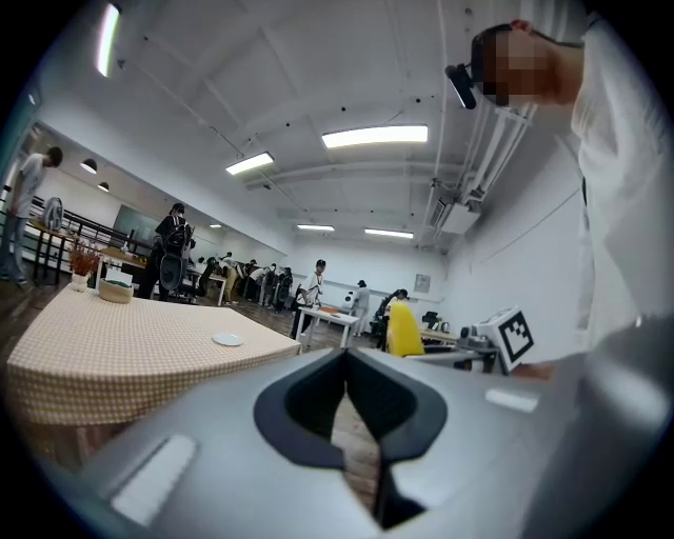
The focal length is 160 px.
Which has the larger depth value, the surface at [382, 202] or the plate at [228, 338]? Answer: the surface at [382, 202]
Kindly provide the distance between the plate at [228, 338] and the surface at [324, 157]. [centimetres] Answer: 329.9 centimetres
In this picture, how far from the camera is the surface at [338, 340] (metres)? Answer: 3.518 metres
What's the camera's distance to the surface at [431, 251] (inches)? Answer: 180.9 inches
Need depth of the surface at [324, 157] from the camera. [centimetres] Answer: 274.9 centimetres
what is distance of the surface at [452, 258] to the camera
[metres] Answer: 3.948 metres
